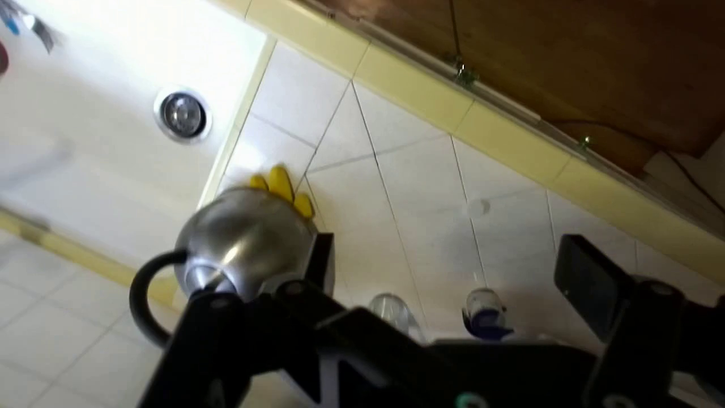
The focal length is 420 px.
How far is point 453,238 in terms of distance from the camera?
2.036ft

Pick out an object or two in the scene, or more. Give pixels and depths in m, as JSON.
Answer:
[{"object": "tiled counter", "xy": [408, 187], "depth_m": 0.598}]

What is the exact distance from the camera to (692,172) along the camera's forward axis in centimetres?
127.3

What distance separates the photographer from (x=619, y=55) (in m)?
1.283

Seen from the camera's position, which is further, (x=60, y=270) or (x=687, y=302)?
(x=60, y=270)

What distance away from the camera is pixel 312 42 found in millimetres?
529

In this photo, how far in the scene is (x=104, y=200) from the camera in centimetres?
70.4

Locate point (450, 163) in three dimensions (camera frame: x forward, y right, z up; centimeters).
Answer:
(57.8, 11.7, 5.8)

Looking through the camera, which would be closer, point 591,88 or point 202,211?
point 202,211

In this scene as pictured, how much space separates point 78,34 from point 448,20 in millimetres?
1004

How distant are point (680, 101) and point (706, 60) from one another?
0.127 metres

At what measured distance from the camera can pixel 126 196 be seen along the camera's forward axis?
27.44 inches

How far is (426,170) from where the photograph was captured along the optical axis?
58.5 cm

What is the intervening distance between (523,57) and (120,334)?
1.291 m

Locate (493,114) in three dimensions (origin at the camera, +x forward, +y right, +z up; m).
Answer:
(0.541, 0.166, 0.119)

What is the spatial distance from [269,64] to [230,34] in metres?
0.077

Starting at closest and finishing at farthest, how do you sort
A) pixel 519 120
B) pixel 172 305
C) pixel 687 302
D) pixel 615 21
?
pixel 687 302, pixel 519 120, pixel 172 305, pixel 615 21

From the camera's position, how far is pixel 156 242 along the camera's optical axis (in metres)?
0.724
